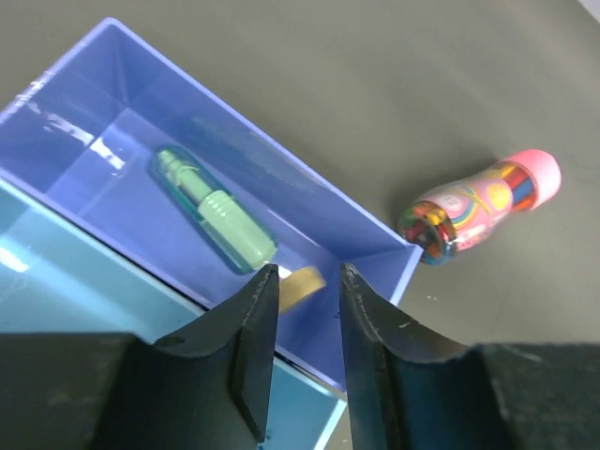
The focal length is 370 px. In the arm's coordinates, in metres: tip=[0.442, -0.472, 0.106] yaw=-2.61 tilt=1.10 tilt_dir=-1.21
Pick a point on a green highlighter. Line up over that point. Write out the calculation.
Green highlighter: at (248, 246)
Spot straight below the gripper: (269, 282)
Error right in the image: about -0.016 m
Error up in the image: about 0.019 m
Image right, in the arm's axes = (cos(yaw), sin(yaw)) = (cos(-2.61), sin(-2.61)) = (-0.862, -0.507)
Image up, in the arm's axes = (-sin(yaw), cos(yaw)) = (0.507, -0.862)
Move = error right * image right + error up * image up = -0.016 * (-0.862, -0.507) + 0.019 * (0.507, -0.862) = (0.023, -0.008) m
New position = tip + move = (0.442, -0.472) + (0.023, -0.008) = (0.465, -0.480) m
Distance to move = sqrt(0.023^2 + (-0.008)^2) = 0.024 m
Lined up already (within 0.02 m)? 0.024 >= 0.02, so no
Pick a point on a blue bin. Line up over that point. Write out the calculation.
Blue bin: at (82, 133)
Spot straight below the gripper: (269, 282)
Error right in the image: about -0.101 m
Error up in the image: about 0.070 m
Image right, in the arm's axes = (cos(yaw), sin(yaw)) = (cos(-2.61), sin(-2.61)) = (-0.862, -0.507)
Image up, in the arm's axes = (-sin(yaw), cos(yaw)) = (0.507, -0.862)
Move = error right * image right + error up * image up = -0.101 * (-0.862, -0.507) + 0.070 * (0.507, -0.862) = (0.123, -0.009) m
New position = tip + move = (0.442, -0.472) + (0.123, -0.009) = (0.565, -0.481) m
Distance to move = sqrt(0.123^2 + (-0.009)^2) = 0.123 m
Lined up already (within 0.02 m)? 0.123 >= 0.02, so no
